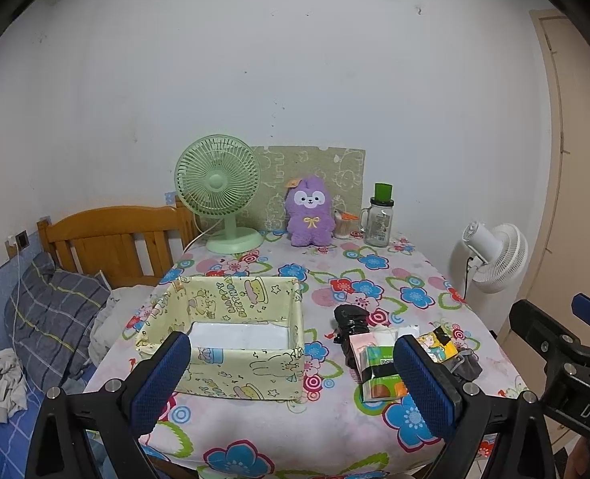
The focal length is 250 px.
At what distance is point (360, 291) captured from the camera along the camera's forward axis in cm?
50.2

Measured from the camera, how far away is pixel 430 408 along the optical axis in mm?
62

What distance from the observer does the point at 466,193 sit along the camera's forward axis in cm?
80.5

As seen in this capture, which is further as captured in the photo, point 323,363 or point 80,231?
point 80,231

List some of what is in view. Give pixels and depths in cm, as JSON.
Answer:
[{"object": "grey cloth", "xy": [467, 366], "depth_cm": 25.6}, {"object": "cartoon-print packet", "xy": [437, 344], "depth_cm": 27.5}, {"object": "green tissue pack", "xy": [380, 374], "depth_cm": 26.1}, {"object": "yellow cartoon-print fabric box", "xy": [232, 336], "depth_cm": 36.1}, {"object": "floral tablecloth", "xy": [288, 428], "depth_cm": 22.6}]

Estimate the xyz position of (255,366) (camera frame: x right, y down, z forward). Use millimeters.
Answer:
(-41, 133, 233)

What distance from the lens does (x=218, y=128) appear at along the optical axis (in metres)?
0.717

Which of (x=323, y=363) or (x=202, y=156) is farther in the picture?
(x=202, y=156)

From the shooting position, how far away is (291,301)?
0.352 m

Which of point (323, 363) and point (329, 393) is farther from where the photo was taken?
point (323, 363)

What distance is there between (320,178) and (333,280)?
0.385 meters

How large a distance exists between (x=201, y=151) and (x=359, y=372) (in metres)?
0.552

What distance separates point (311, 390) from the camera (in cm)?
28.1

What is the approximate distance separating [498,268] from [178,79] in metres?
1.276

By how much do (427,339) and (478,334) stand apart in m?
0.187

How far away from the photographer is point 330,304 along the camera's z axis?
46.2 centimetres

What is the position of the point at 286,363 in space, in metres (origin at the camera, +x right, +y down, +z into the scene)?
(-0.008, 0.129, 0.234)

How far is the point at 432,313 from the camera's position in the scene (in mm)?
420
